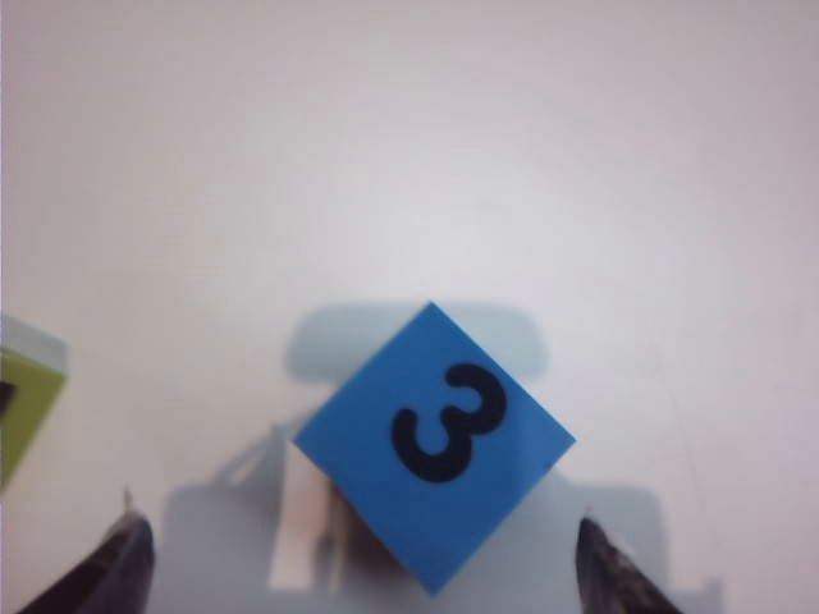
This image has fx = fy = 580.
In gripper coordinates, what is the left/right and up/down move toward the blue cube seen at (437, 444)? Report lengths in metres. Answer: right 0.013 metres and down 0.022 metres
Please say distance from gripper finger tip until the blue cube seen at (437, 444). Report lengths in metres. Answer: 0.048 metres
